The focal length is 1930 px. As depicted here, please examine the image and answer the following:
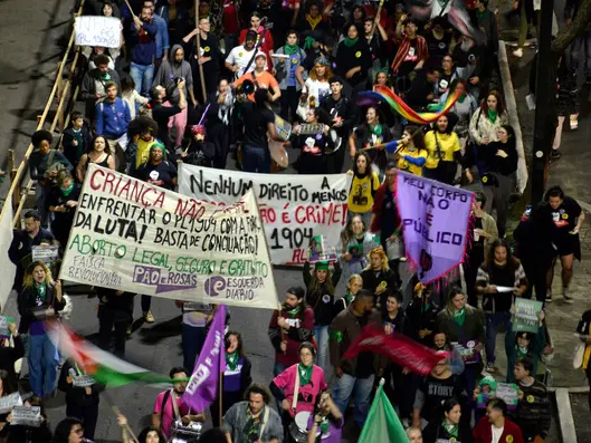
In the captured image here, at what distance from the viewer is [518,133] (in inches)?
1180

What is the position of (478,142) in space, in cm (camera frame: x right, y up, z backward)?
(245, 106, -2582)

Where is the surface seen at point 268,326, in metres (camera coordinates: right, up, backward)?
(-0.34, -1.31, -24.16)

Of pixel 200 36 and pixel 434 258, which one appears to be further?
pixel 200 36

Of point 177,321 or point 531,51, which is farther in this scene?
point 531,51

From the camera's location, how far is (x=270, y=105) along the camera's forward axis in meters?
27.8

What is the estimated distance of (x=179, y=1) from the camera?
29.9m

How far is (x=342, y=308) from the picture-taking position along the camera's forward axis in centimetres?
2258

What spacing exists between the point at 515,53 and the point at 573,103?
280 cm

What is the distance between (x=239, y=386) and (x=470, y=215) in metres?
3.94

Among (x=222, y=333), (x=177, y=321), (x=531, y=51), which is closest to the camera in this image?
(x=222, y=333)

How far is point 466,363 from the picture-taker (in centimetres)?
2215

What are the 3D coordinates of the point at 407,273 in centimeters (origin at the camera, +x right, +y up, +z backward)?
(145, -68, -2508)

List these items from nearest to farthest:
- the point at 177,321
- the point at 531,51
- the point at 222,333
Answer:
1. the point at 222,333
2. the point at 177,321
3. the point at 531,51

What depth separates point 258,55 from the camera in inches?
1086

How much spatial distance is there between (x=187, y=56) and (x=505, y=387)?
9.89m

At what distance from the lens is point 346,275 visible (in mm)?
23628

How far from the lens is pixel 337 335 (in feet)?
72.2

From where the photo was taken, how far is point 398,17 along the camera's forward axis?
29.9 metres

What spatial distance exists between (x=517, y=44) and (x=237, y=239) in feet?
40.5

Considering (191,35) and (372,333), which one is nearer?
(372,333)

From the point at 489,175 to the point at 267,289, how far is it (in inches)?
205

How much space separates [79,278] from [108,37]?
7728mm
